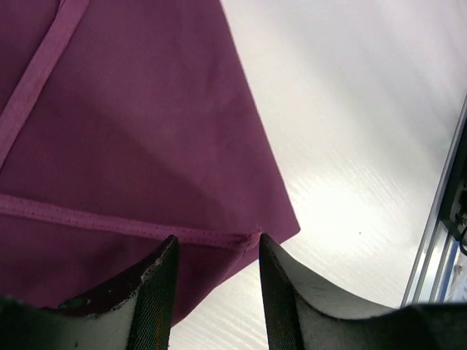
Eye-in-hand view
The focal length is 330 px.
Input: Does the rail located at (425, 257) sit on the left-hand side of the gripper in this picture? Answer yes or no.
Output: no
Input: In the approach direction, what's the distance between the fingertips and the rail located at (425, 257), in inches? Number only.
Output: 3.2
Input: How much more must the gripper move forward for its fingers to be level with the napkin located at (115, 124), in inches? Number only.
Output: 1.9
Input: Follow the gripper's pointing line: does it get within 1 in of the napkin located at (115, 124)? Answer yes or no.
Output: no
